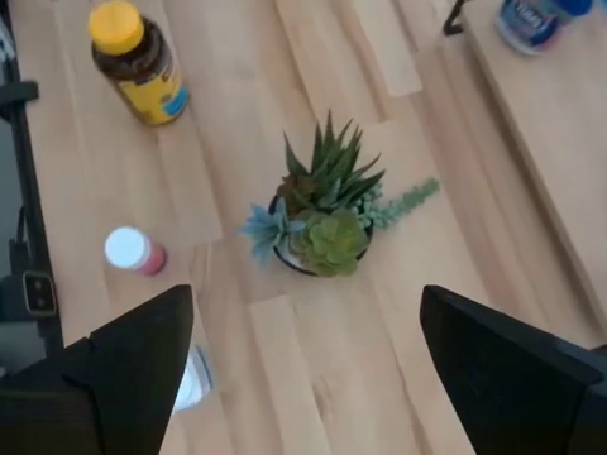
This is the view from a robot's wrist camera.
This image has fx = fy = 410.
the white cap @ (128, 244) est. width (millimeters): 41
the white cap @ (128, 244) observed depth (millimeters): 382
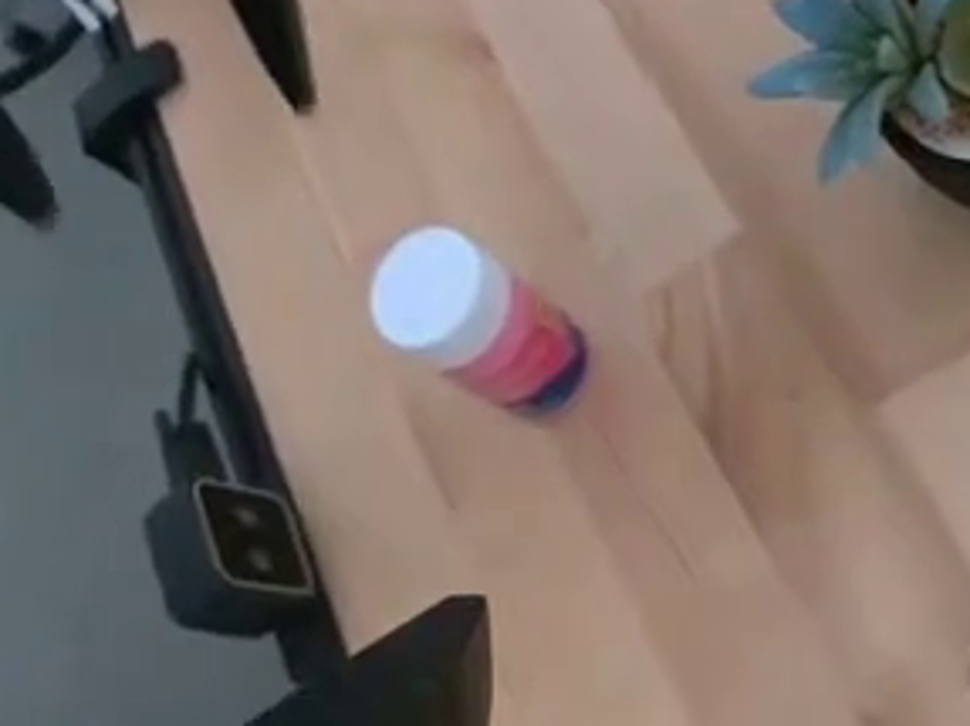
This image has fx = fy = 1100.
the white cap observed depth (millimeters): 318
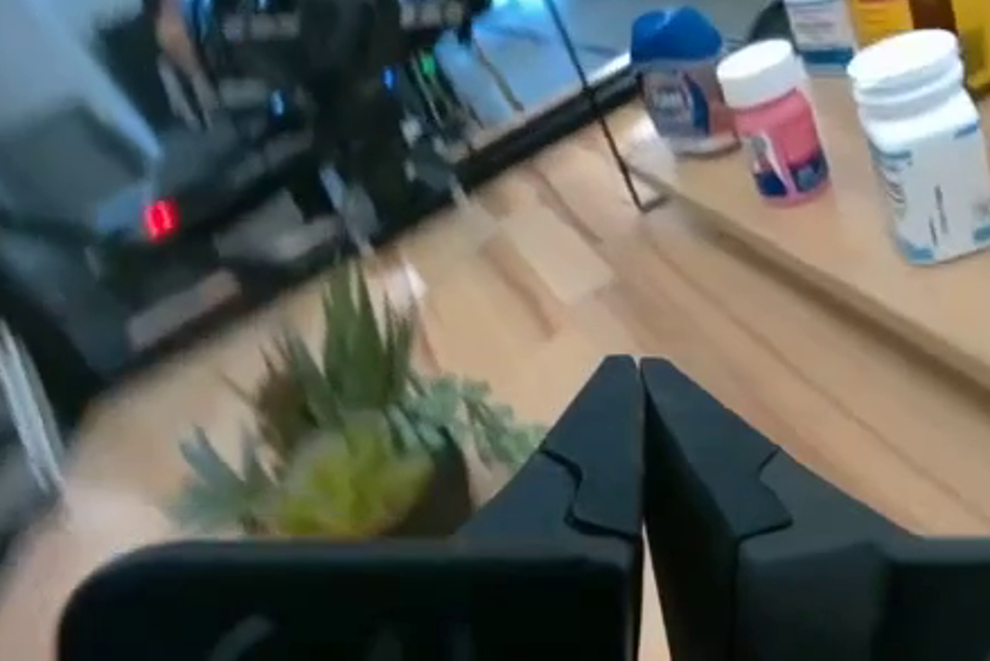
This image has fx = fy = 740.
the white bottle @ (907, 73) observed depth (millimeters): 267
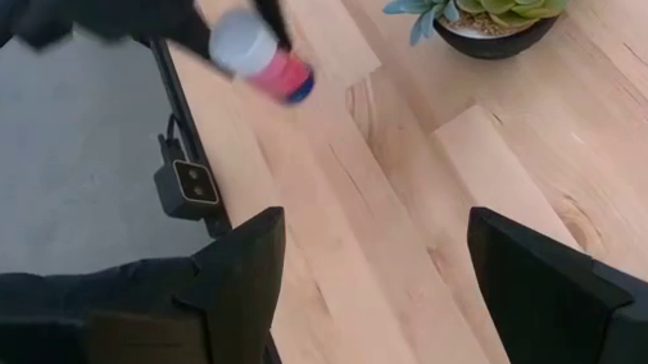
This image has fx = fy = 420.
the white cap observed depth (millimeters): 238
